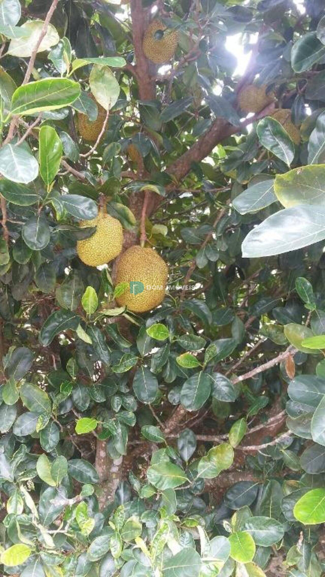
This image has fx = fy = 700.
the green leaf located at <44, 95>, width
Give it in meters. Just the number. 0.08
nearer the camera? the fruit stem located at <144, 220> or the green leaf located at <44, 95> green leaf
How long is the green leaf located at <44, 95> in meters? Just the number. 0.18
